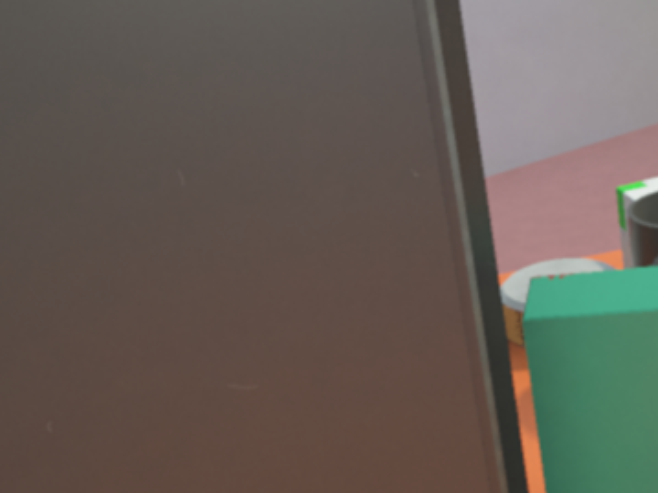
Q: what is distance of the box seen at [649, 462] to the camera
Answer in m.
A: ~0.446 metres
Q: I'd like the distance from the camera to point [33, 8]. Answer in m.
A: ~0.294 metres
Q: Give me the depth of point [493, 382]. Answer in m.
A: ~0.496 metres
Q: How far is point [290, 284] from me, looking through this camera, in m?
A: ~0.315 metres
